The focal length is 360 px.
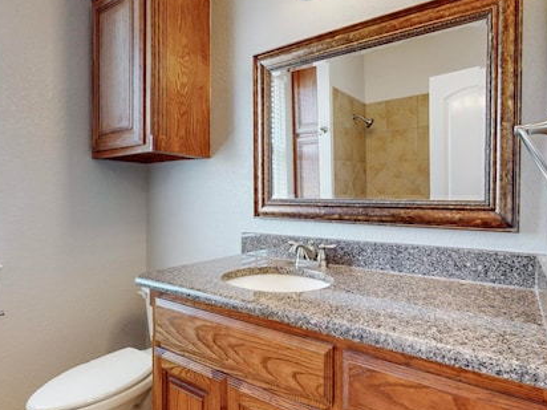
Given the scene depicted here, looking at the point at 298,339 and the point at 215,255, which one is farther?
the point at 215,255

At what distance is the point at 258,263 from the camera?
1.50 meters

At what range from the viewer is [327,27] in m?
1.50

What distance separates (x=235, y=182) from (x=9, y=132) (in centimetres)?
106

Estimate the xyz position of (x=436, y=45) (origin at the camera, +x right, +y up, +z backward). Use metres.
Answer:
(0.55, 0.55, -1.30)

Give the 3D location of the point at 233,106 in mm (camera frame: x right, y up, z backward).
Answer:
(-210, 488, -1767)

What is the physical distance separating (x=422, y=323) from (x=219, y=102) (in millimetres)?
1384

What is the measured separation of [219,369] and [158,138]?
39.2 inches

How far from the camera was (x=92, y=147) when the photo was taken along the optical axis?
6.04 feet

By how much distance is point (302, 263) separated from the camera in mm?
1467

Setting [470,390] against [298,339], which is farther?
[298,339]

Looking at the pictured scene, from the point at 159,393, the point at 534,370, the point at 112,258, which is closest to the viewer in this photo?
the point at 534,370

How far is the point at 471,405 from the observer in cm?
72

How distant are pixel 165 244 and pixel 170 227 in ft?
0.38

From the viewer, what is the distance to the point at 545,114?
3.67ft

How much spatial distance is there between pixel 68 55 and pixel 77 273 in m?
1.14

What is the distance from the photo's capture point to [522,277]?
116 cm

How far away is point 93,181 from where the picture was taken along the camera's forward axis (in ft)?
6.16

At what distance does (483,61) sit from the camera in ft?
3.97

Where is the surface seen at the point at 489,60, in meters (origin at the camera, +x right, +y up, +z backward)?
(0.66, 0.45, -1.20)

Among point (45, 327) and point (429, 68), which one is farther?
point (45, 327)

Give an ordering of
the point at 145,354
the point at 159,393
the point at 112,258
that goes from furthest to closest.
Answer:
1. the point at 112,258
2. the point at 145,354
3. the point at 159,393

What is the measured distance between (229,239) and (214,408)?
34.3 inches
